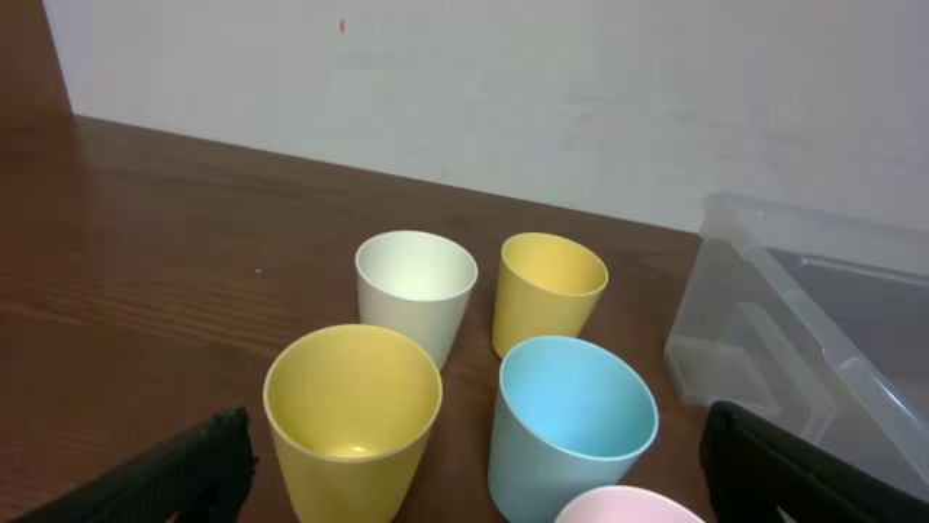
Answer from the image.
From the end effector fingertips to the yellow cup at [556, 256] it is 10.7 in.
To line the gripper up with the pink cup at [630, 499], it should move 2.8 in to the right and 4.3 in down.
Straight-line range from the fingertips to the blue cup at [575, 414]: 7.7 in.
Along where the gripper points, the separation between its tips and the pink cup at [630, 499] is 2.6 in.
